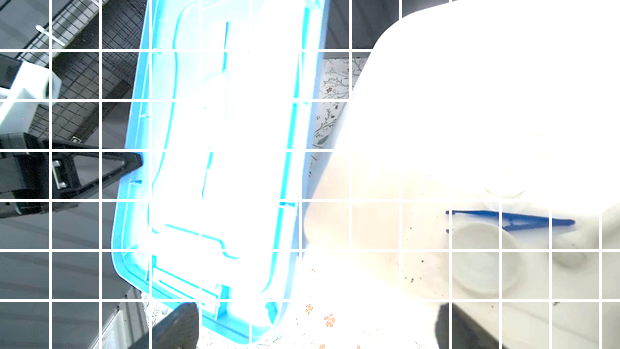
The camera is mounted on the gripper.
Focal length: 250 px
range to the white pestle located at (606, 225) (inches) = 8.6
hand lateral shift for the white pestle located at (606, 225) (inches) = 10.3 to the right
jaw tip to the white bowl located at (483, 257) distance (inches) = 9.4
